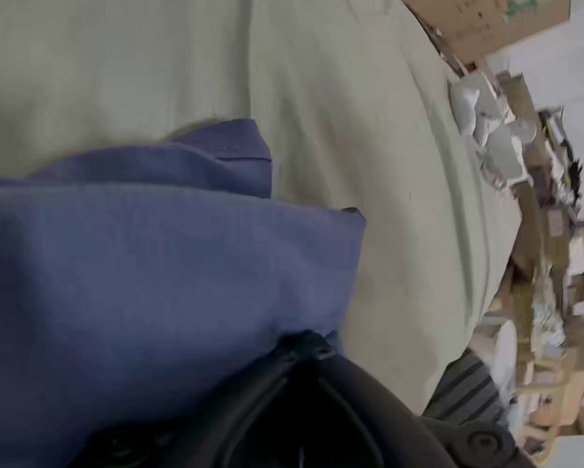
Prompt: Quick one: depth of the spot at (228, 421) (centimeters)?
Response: Approx. 6 centimeters.

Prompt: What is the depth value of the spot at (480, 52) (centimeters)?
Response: Approx. 58 centimeters.

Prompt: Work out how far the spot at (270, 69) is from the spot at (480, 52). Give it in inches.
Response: Approx. 36 inches.

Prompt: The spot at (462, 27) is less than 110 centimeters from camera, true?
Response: Yep.

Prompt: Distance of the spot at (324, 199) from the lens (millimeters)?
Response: Approx. 139 millimeters.

